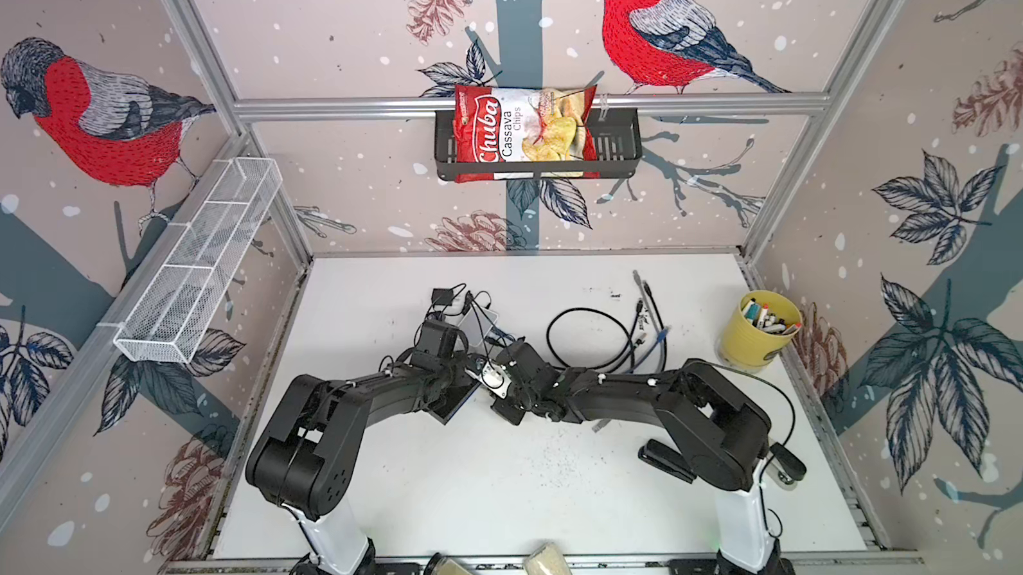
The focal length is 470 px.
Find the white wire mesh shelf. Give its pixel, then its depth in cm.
(190, 281), 77.1 cm
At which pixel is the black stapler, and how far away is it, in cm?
(661, 456), 85.6 cm
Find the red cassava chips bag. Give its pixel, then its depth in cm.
(502, 133), 91.3 cm
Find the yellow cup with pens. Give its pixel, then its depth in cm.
(763, 323), 94.0 cm
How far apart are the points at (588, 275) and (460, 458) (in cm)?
56.9
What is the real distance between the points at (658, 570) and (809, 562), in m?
0.252
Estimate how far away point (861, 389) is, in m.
0.898
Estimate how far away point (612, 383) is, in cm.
63.4
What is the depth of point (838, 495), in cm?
84.9
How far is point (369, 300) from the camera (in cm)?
116.8
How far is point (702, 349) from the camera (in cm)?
108.5
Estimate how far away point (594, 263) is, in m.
1.280
